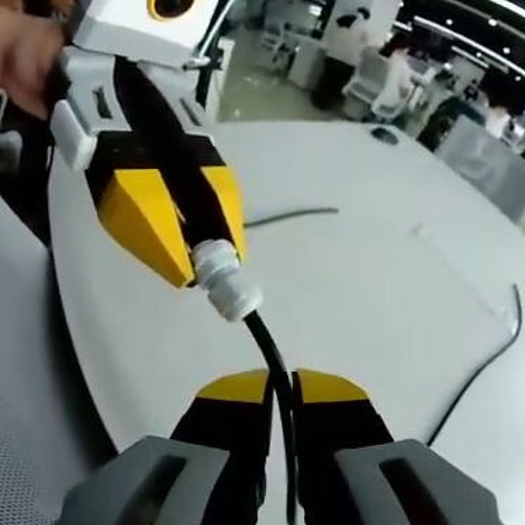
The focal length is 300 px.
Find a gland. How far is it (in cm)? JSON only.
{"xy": [225, 279], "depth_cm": 10.4}
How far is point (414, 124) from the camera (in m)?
3.30
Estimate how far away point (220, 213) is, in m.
0.12
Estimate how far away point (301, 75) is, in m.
3.57
